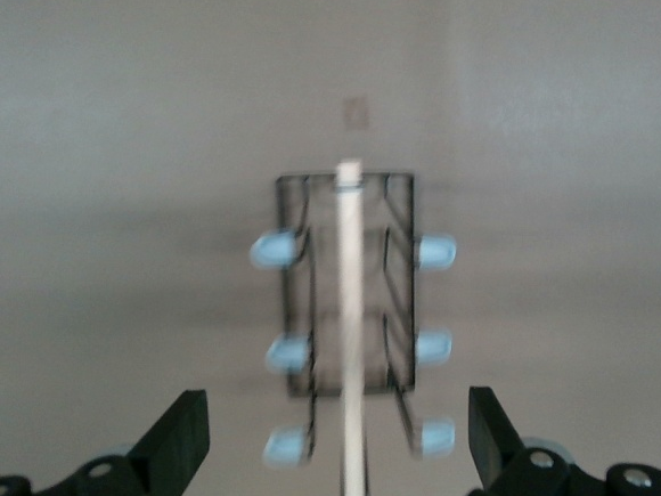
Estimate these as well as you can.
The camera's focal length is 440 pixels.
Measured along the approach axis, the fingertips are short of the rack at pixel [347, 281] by 11.0 cm.
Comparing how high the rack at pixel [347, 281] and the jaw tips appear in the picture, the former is higher.
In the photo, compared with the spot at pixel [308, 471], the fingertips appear higher.
